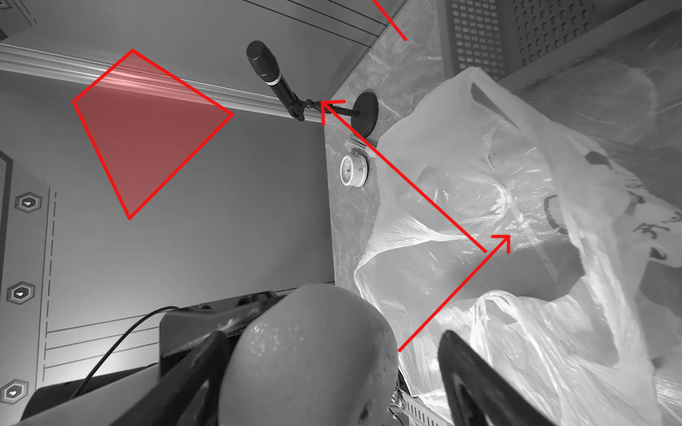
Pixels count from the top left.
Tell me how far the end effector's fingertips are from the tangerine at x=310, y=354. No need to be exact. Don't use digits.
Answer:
Two centimetres.
